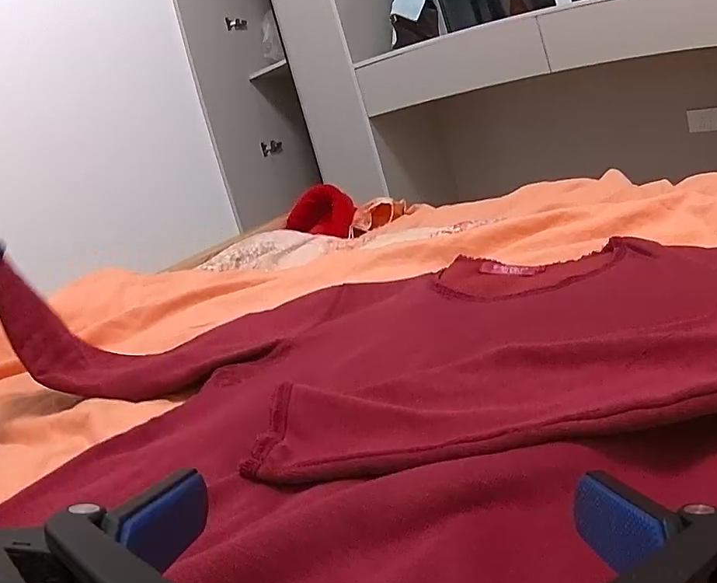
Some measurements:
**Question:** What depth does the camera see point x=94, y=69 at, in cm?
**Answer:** about 181.2 centimeters

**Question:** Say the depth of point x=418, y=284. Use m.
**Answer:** about 0.508 meters

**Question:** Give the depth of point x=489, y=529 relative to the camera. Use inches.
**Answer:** about 7.4 inches

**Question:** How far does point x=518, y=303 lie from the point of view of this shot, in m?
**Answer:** about 0.389 meters

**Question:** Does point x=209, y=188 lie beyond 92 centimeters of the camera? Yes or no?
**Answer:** yes

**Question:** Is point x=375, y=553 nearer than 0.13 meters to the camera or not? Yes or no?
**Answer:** no

